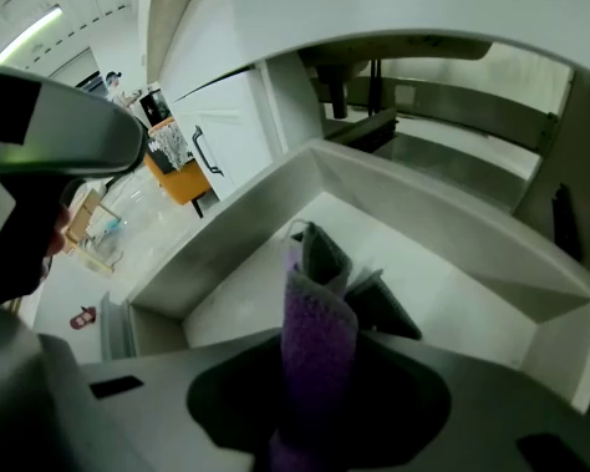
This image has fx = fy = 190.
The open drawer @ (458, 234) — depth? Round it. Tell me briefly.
4 inches.
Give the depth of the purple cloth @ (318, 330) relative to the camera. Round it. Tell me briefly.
Close to 3 inches.
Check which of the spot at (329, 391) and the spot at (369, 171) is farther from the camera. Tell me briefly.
The spot at (369, 171) is the farther one.
